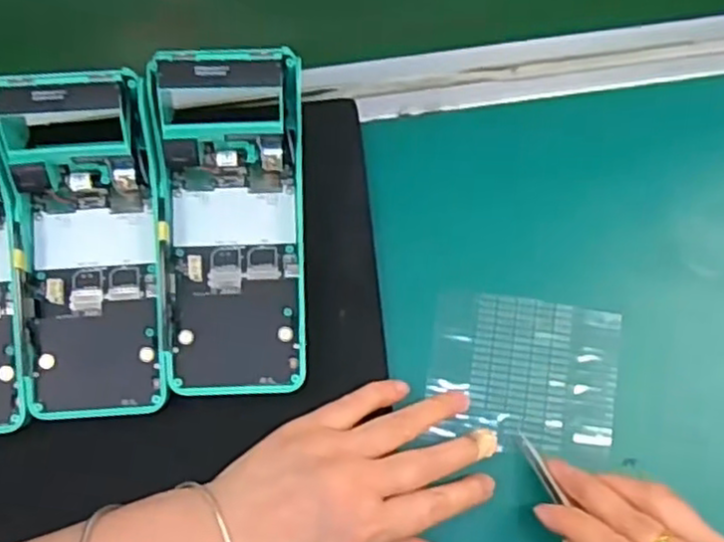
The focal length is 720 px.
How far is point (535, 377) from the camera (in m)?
0.403
